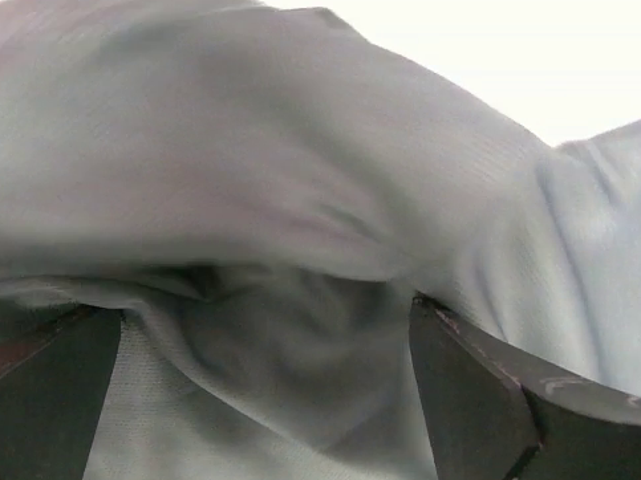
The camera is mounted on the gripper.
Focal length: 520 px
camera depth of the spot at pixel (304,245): 6.1 in
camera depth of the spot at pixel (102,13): 4.9 in
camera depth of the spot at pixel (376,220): 6.1 in
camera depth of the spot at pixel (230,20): 5.3 in
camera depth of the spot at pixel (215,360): 6.6 in
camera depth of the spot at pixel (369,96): 5.7 in
